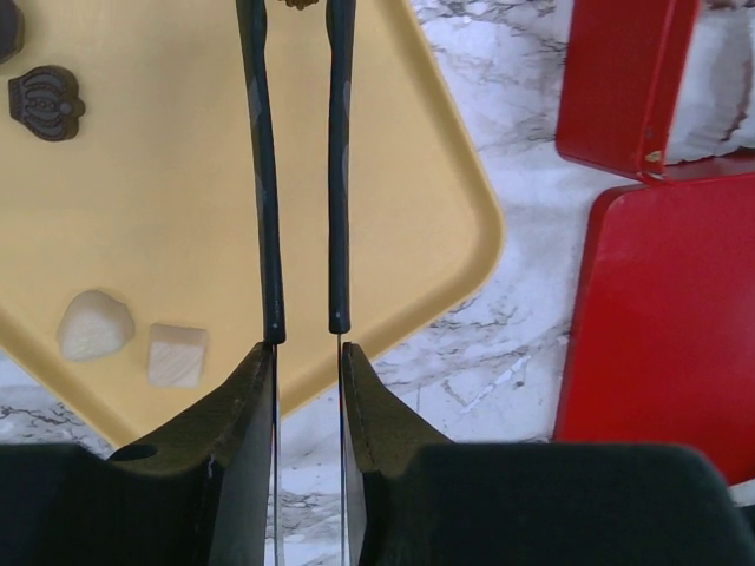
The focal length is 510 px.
Question: What's the distance from the claw tips to the yellow tray at 25,221? No need to be exact.
Answer: 6 in

